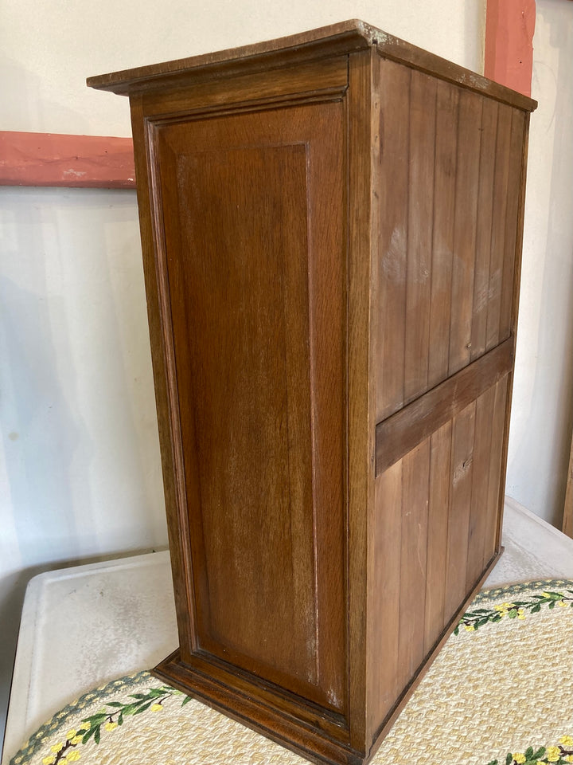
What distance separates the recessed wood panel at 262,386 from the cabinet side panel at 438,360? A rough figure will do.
16cm.

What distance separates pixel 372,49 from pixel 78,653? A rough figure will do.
65cm.

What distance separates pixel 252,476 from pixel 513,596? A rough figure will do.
37cm.

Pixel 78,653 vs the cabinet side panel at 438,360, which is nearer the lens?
The cabinet side panel at 438,360.

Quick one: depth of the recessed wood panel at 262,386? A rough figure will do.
77cm.

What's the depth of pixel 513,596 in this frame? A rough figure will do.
100cm.

